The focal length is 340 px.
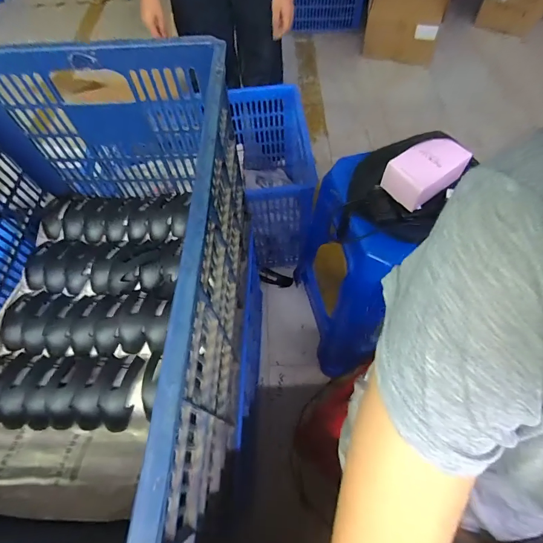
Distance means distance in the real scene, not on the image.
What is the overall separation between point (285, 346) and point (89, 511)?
0.794 meters

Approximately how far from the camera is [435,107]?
1797mm

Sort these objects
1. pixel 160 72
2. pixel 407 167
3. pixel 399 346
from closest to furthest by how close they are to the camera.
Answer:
pixel 399 346, pixel 160 72, pixel 407 167

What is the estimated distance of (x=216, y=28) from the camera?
3.670 ft

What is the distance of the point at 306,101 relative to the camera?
5.929 ft

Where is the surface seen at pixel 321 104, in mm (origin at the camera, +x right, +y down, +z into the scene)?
(260, -871, 1788)

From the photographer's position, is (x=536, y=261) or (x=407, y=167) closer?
(x=536, y=261)

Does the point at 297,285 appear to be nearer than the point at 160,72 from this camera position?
No

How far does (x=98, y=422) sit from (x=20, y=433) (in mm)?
128

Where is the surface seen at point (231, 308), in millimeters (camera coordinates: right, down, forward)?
(-69, 64, 589)

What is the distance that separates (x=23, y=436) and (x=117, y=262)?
316 millimetres

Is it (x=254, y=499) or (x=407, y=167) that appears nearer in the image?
(x=407, y=167)

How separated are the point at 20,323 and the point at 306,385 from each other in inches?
29.81

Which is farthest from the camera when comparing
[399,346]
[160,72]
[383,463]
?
[160,72]

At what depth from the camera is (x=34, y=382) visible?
578 mm

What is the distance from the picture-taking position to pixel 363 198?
0.668 meters

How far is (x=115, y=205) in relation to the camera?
30.11 inches

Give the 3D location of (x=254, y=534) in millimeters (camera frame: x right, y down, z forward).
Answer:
(-34, 536, 700)

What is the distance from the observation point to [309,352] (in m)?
1.196

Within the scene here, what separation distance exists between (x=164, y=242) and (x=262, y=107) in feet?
2.367

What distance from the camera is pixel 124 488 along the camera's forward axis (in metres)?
0.494

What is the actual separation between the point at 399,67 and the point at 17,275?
2.124 metres

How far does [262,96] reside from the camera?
1.147 m
